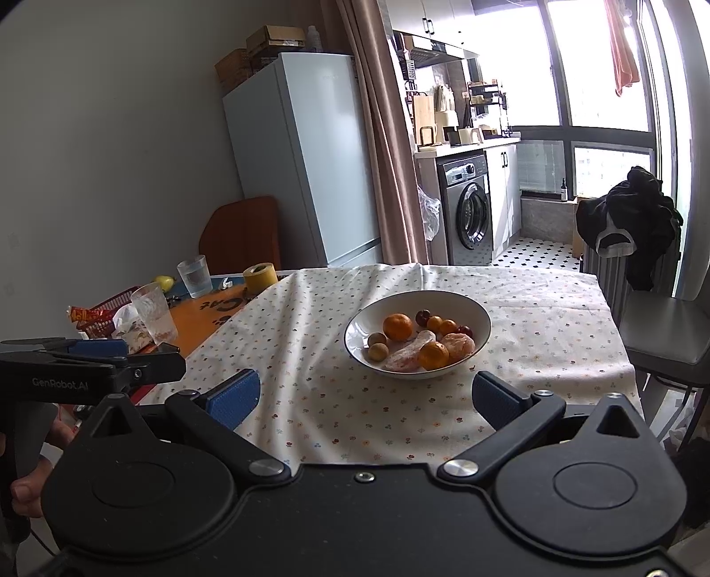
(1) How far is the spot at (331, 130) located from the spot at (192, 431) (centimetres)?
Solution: 133.7
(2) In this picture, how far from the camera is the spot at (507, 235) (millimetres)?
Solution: 2550
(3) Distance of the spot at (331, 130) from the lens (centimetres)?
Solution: 121.3
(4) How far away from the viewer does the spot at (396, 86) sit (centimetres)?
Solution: 129.5
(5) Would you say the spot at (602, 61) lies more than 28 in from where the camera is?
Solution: yes
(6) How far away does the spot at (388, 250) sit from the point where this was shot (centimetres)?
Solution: 153.8
